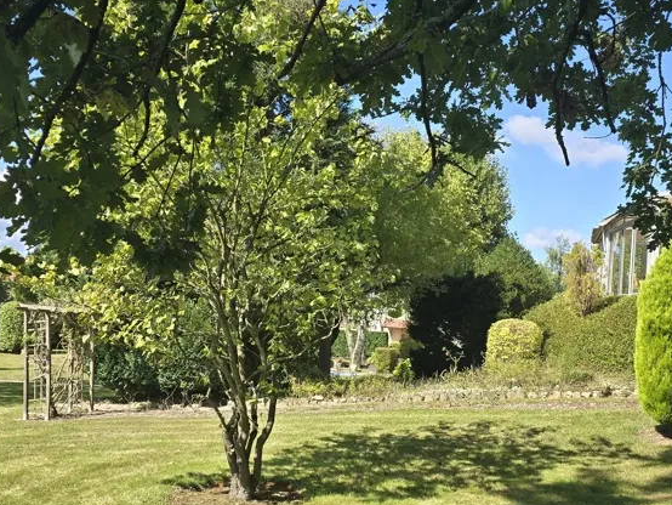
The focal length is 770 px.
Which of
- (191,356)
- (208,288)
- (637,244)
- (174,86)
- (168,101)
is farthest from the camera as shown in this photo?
(637,244)

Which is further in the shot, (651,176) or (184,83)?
(651,176)

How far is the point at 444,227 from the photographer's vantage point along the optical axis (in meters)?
18.5

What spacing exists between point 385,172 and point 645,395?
4.82 m

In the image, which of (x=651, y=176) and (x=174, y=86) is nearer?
(x=174, y=86)

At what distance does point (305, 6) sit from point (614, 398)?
10593 millimetres

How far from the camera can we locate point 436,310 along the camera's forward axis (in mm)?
19967

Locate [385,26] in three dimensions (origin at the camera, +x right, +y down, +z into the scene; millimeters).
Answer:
(301, -1415, 4912)

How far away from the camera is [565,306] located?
19.4 metres

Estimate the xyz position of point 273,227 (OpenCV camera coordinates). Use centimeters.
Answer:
(-64, -25, 785)

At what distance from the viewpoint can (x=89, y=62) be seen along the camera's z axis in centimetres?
327

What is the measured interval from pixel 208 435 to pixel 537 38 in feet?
27.3

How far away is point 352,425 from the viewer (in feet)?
41.1

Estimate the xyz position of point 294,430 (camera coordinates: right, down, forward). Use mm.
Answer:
(-675, 2830, 12183)

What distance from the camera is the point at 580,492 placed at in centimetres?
801

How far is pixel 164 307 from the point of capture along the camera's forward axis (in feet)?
26.6

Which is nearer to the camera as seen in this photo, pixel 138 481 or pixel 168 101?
pixel 168 101

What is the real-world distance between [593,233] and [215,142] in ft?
101

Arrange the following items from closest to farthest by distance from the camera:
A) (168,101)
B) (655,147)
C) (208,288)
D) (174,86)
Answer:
1. (168,101)
2. (174,86)
3. (655,147)
4. (208,288)

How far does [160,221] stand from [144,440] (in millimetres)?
7931

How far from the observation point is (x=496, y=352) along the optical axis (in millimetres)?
17460

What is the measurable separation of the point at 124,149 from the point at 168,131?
2.72m

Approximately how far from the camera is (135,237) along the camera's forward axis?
3544mm
